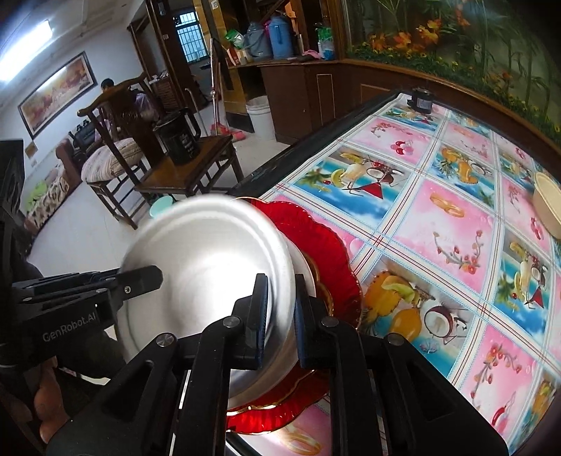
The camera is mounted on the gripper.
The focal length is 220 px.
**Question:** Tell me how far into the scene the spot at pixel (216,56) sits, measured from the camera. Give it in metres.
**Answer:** The spot at pixel (216,56) sits about 1.502 m away.

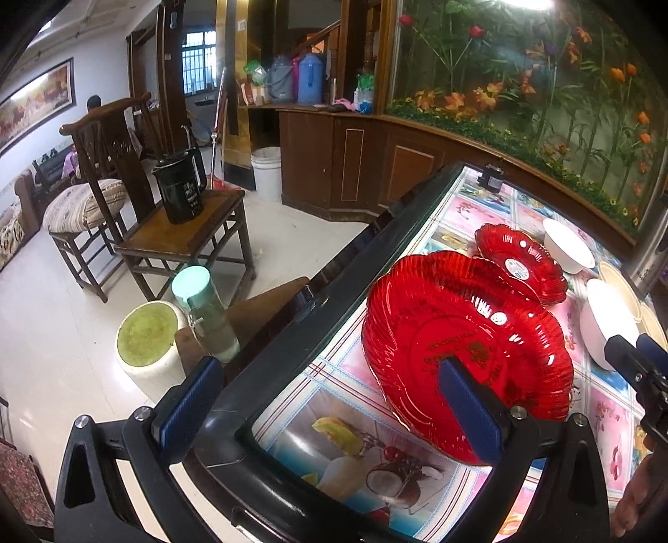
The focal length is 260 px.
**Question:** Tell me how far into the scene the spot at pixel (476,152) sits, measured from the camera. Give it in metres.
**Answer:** The spot at pixel (476,152) sits about 1.027 m away.

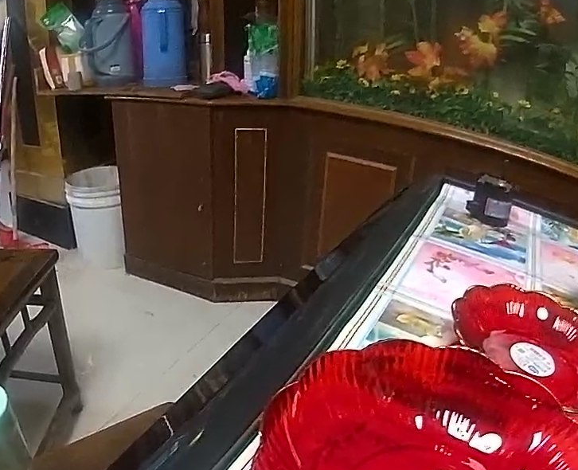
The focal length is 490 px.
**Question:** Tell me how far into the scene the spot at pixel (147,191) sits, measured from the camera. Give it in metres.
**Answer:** The spot at pixel (147,191) sits about 1.683 m away.

